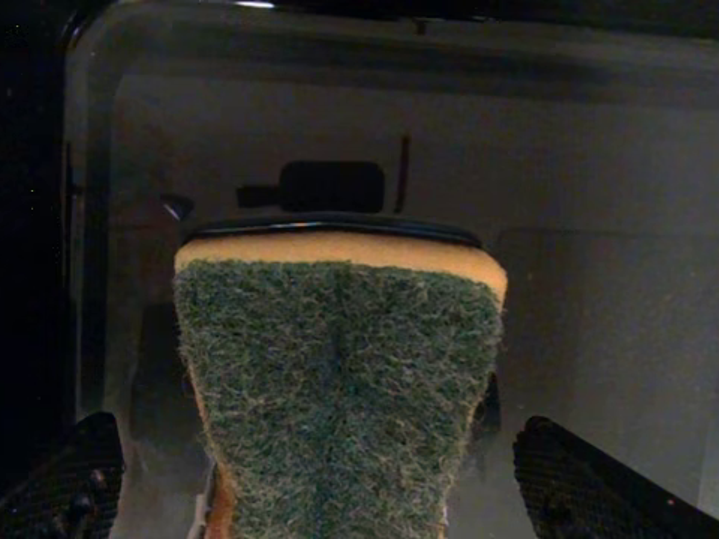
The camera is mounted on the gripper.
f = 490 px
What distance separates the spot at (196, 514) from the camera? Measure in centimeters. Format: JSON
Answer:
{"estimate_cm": 10.8}
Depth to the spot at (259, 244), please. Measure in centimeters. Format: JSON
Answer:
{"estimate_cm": 8.2}
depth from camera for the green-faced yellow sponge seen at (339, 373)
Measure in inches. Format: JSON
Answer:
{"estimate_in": 3.2}
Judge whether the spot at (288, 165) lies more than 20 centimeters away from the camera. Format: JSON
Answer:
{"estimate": false}
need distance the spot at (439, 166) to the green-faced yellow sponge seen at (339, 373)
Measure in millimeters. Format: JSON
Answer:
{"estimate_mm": 49}
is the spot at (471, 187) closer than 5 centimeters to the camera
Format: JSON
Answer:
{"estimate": false}
